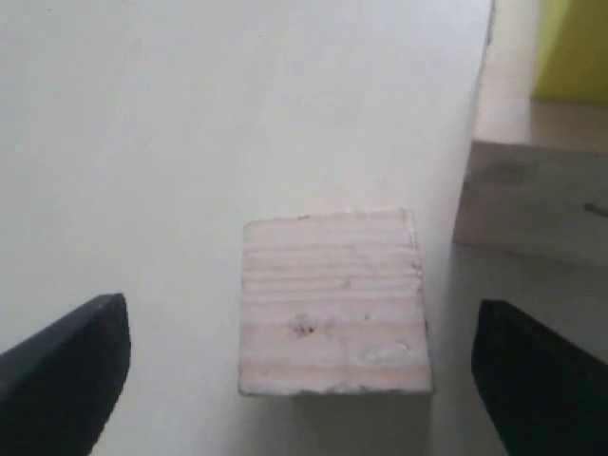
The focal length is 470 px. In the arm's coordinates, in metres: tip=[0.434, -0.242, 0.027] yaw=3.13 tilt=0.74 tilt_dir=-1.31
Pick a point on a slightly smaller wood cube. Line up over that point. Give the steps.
Slightly smaller wood cube: pixel (332, 311)
Where the gripper would land: (311, 332)
Error right in the image: about 0.006 m
Error up in the image: about 0.005 m
Image right, in the arm's axes = (cos(yaw), sin(yaw)) = (cos(3.13), sin(3.13)) = (-1.000, 0.012)
Image up, in the arm's axes = (-sin(yaw), cos(yaw)) = (-0.012, -1.000)
Move = error right * image right + error up * image up = 0.006 * (-1.000, 0.012) + 0.005 * (-0.012, -1.000) = (-0.006, -0.005) m
Goal = tip + move = (0.434, -0.242) + (-0.006, -0.005) = (0.428, -0.247) m
Distance to move = sqrt((-0.006)^2 + (-0.005)^2) = 0.008 m
Lined up to begin with (within 0.02 m)? 0.008 < 0.02, so yes
